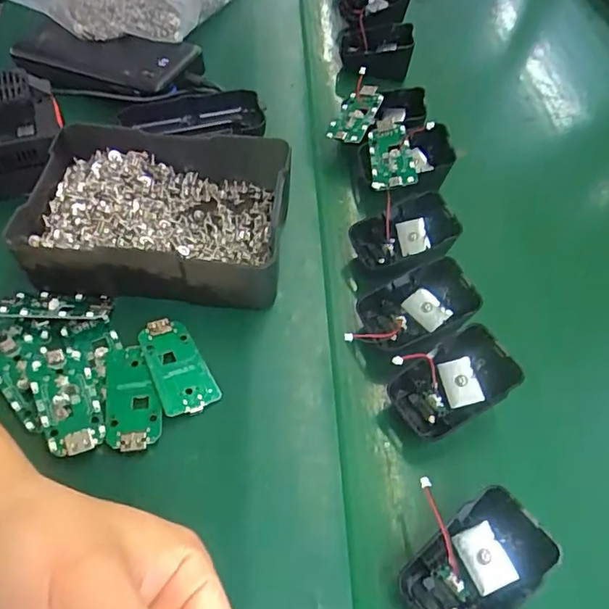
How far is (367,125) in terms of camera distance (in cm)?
43.6

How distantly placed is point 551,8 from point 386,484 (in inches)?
35.10

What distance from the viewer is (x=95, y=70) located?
438mm

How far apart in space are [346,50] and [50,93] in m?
0.29

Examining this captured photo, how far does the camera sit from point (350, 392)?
335 millimetres

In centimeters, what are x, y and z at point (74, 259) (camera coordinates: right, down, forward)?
(-13.5, -2.6, 31.6)

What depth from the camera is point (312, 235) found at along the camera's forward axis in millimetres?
397

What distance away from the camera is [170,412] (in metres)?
0.30

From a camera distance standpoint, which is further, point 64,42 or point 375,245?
point 64,42

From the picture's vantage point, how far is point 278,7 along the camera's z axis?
1.978ft

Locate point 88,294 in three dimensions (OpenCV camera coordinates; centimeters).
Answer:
(-13.8, -0.6, 34.4)

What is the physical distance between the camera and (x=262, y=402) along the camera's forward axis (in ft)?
1.01

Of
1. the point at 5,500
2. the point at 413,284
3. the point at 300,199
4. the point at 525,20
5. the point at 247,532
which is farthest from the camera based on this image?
the point at 525,20

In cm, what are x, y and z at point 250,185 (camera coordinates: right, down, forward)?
(-4.0, -8.8, 40.0)

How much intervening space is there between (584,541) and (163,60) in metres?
1.12

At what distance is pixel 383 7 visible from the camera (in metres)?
0.56

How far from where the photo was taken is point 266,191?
396mm

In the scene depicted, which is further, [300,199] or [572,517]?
[572,517]

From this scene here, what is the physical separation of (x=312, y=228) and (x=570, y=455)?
902mm

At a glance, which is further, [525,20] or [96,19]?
[525,20]

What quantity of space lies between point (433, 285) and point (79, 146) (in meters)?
0.26

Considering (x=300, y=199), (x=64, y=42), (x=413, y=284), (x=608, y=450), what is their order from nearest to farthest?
(x=413, y=284), (x=300, y=199), (x=64, y=42), (x=608, y=450)

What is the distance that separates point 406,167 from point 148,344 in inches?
8.88
